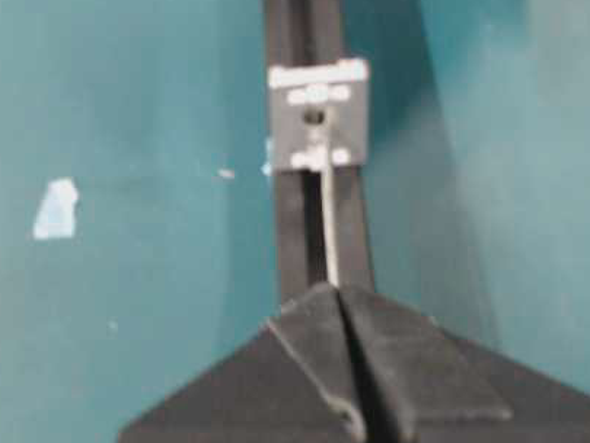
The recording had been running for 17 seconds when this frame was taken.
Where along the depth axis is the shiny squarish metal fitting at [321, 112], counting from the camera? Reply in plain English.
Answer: Its depth is about 0.192 m.
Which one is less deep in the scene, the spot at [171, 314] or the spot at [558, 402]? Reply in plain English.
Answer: The spot at [558, 402] is nearer the lens.
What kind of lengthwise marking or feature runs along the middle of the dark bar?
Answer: A darker groove
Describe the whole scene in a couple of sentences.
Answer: A dark gripper points toward a dark grooved bar on a teal surface. A squarish grey metal piece with a hole sits on the bar, with a thin pale rod between it and the gripper, and small white scraps lie nearby.
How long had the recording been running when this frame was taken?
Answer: It had been running for 17 seconds.
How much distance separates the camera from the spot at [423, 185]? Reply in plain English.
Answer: Roughly 0.247 m from the viewpoint.
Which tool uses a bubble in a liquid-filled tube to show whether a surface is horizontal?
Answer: A spirit level
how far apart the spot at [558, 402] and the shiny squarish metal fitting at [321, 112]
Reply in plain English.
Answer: Just about 0.110 m.
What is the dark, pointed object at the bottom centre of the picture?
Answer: The gripper's fingers
